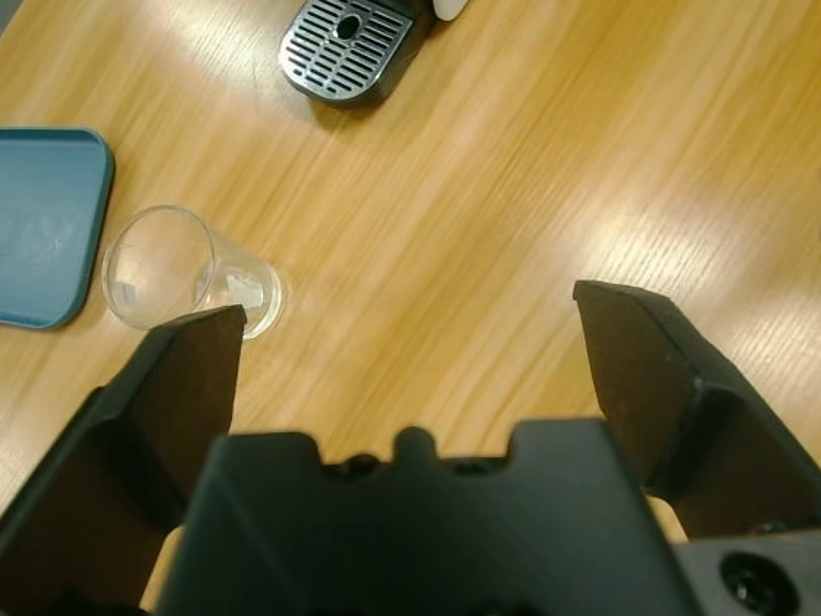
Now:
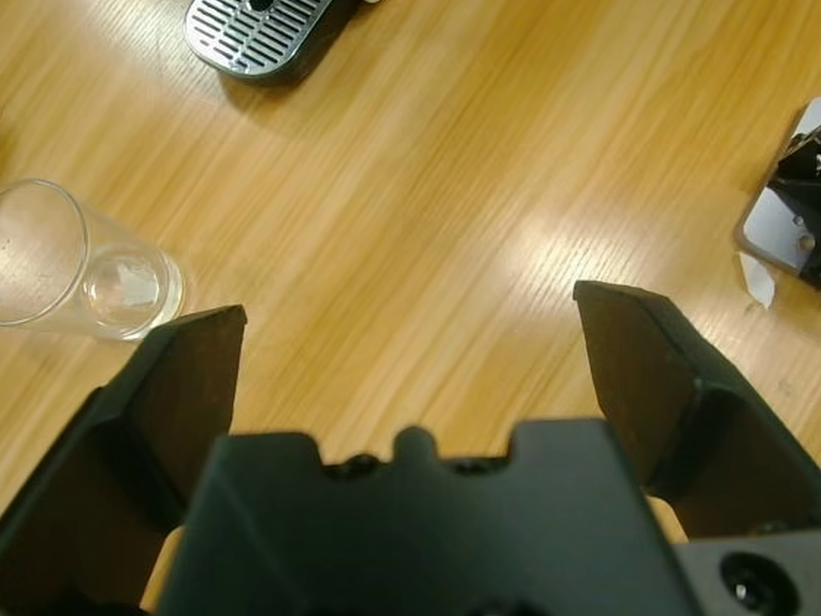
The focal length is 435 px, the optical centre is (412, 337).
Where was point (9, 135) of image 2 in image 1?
[130, 161]
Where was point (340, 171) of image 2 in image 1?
[419, 182]
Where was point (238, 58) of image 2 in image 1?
[328, 84]
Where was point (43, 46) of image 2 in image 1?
[154, 80]
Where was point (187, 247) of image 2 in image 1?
[285, 258]
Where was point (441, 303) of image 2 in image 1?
[517, 305]
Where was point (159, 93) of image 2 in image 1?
[257, 119]
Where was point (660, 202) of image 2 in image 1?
[744, 199]
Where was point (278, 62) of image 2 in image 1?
[364, 86]
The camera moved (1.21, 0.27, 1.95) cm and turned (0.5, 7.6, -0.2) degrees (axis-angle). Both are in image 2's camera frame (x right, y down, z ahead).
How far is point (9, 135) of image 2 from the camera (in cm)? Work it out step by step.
Match in image 1: (130, 161)
Lens distortion: too large to triangulate
Estimated depth ≈ 30.6 cm
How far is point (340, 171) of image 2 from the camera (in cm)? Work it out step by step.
Match in image 1: (419, 182)
Lens distortion: small
Without the rotation = (419, 182) rotated by (-0.5, -7.6, 0.2) degrees = (362, 185)
Disparity in x = 362 − 340 = 22 px
Pixels from centre = 362 − 412 = -50 px
Depth = (focal length × move right − pixels from centre × move ahead) ÷ disparity = (435 × 1.21 − (-50) × 1.95) ÷ 22 = (526.35 − (-97.5)) ÷ 22 = 623.85 ÷ 22 = 28.4 cm
